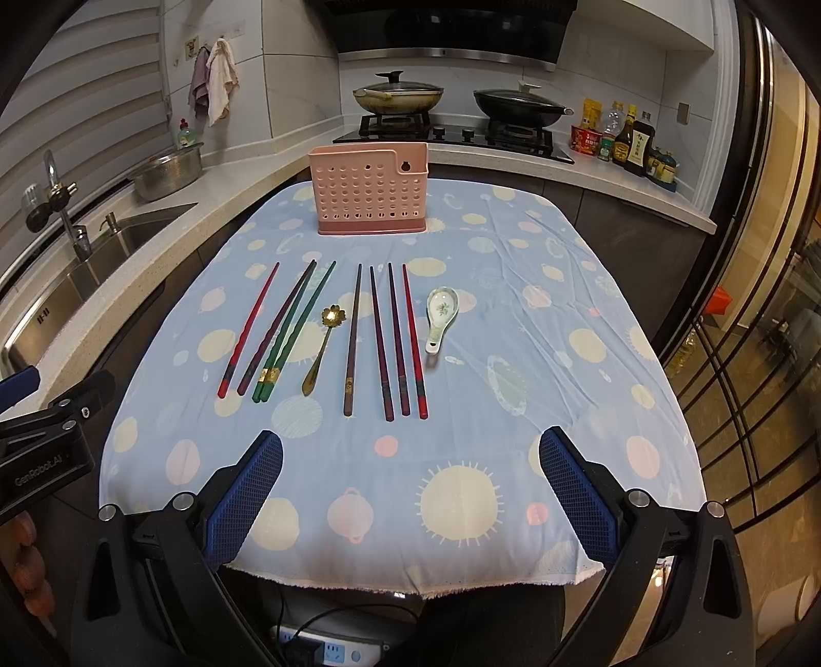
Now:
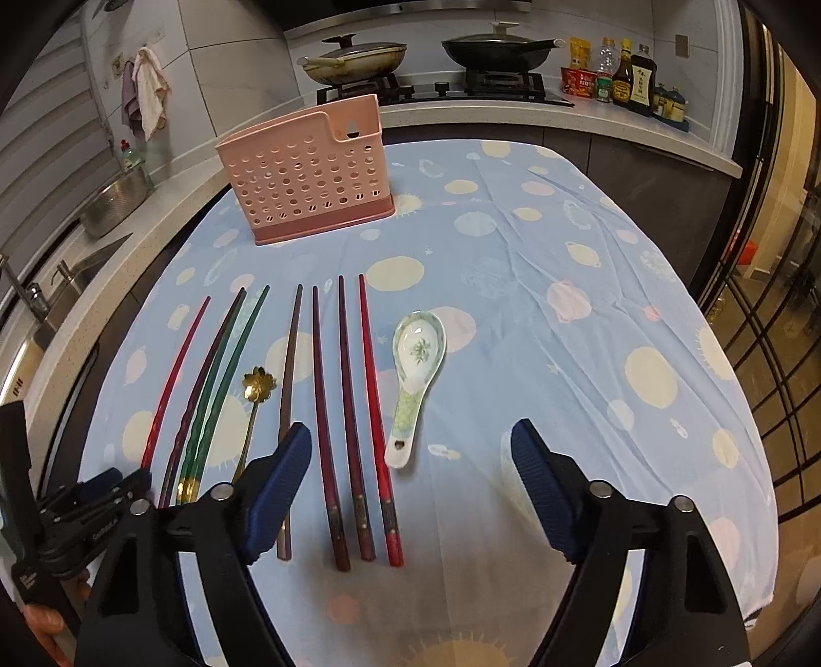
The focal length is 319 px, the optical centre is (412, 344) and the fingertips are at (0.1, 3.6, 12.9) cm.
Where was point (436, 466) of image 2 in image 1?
[449, 367]
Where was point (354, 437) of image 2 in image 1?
[400, 348]
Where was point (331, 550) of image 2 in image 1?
[382, 407]
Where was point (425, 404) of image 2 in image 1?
[444, 335]
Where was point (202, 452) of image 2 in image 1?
[285, 353]
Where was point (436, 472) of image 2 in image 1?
[449, 370]
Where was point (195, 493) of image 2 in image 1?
[276, 377]
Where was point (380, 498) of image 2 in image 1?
[415, 379]
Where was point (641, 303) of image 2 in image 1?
[588, 305]
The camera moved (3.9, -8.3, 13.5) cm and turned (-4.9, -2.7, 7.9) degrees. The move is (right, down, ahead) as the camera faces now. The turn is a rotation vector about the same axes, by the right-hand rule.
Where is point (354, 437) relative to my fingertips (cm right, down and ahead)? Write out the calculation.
Match in image 1: (400, 348)
Lens distortion: small
Without the rotation = (400, 348) rotated by (4.9, 2.7, -7.9) degrees = (414, 321)
Shift in y = 321 − 437 = -116 px
Pixels from centre = 321 − 344 = -23 px
Depth = (focal length × move down − pixels from centre × move ahead) ÷ shift = (319 × (-8.3) − (-23) × 13.5) ÷ (-116) = (-2647.7 − (-310.5)) ÷ (-116) = -2337.2 ÷ (-116) = 20.1 cm
Right of the camera ≈ -3.8 cm
Down from the camera ≈ 6.2 cm
From the fingertips = (right, down, depth) − fingertips = (-3.8, 6.2, 20.1) − (0.1, 3.6, 12.9) = (-3.9, 2.6, 7.2) cm
Between the fingers? no
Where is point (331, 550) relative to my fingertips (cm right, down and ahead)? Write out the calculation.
Match in image 1: (382, 407)
Lens distortion: too large to triangulate
Estimated depth ≈ 15.1 cm
Right of the camera ≈ -4.7 cm
Down from the camera ≈ 11.8 cm
From the fingertips = (right, down, depth) − fingertips = (-4.7, 11.8, 15.1) − (0.1, 3.6, 12.9) = (-4.8, 8.2, 2.2) cm
Between the fingers? no
